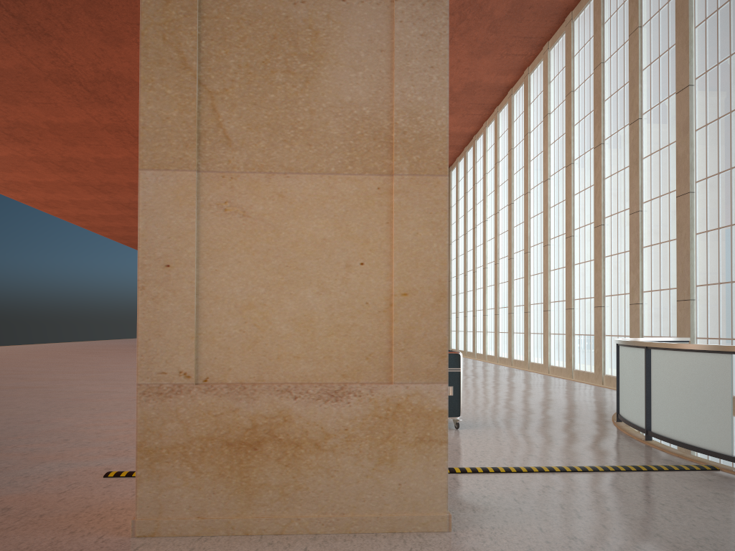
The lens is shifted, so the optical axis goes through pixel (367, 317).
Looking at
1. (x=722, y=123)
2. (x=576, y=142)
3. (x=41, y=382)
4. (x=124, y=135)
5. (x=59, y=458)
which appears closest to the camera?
(x=59, y=458)

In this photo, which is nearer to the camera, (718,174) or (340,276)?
(340,276)

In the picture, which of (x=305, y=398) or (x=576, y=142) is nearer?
(x=305, y=398)

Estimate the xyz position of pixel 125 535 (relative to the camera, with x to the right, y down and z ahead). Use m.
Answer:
(-2.32, 2.10, 6.10)

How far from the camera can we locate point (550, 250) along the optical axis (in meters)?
33.7

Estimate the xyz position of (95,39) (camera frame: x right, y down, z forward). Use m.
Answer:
(-14.52, -14.83, 33.86)

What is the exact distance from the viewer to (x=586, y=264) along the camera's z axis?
2919 centimetres

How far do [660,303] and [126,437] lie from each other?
18.7m

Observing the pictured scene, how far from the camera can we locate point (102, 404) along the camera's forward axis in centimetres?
1641

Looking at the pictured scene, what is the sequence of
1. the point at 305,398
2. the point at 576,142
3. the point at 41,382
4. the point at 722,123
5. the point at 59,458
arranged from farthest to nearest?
the point at 576,142, the point at 41,382, the point at 722,123, the point at 59,458, the point at 305,398

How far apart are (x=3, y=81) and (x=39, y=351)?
20493 mm

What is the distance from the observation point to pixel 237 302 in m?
6.20

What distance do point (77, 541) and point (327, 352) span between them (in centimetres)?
291

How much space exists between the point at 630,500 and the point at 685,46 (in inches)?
748

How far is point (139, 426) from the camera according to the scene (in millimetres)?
6090

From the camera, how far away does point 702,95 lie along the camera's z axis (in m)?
20.2

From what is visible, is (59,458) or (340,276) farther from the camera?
(59,458)

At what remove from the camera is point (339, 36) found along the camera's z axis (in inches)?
248

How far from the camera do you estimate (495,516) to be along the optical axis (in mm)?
6740

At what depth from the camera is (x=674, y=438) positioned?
10.3 m

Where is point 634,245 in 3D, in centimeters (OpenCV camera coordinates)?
(1023, -276, 2429)

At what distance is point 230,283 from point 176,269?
54cm

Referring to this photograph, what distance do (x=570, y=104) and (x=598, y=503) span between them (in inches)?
1084
